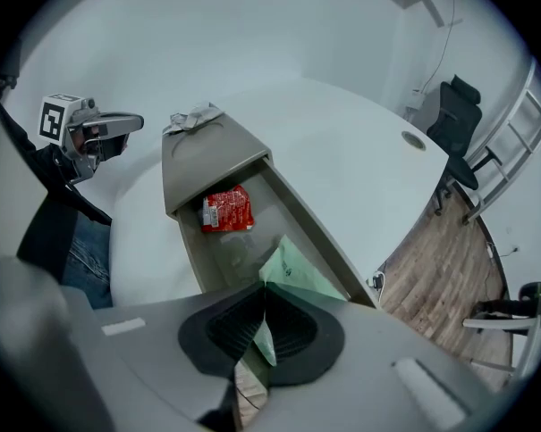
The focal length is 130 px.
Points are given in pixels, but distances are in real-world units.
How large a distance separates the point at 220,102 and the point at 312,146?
0.416 metres

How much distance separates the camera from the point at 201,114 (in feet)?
0.525

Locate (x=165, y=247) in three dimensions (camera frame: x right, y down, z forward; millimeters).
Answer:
(-161, 49, 175)

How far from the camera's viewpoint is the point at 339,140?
0.215 meters

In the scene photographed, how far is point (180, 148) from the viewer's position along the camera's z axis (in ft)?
0.519

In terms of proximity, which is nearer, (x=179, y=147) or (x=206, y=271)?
(x=206, y=271)

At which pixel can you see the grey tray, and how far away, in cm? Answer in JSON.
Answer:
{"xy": [211, 146], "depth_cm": 14.1}

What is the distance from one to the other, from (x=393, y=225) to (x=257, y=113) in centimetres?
36.9

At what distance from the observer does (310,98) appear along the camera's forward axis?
0.305 metres

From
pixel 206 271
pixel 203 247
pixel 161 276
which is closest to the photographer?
pixel 206 271

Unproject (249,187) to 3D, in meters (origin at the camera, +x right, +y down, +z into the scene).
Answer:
(-0.028, -0.037, 0.176)

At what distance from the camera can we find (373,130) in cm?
21.9

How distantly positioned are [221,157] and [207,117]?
0.106 meters

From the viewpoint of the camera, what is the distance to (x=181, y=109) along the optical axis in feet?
1.089

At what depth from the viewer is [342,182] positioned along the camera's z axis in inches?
6.98

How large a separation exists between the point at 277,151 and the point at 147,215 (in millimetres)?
279

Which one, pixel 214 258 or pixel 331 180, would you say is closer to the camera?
pixel 214 258

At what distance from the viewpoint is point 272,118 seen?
276 millimetres
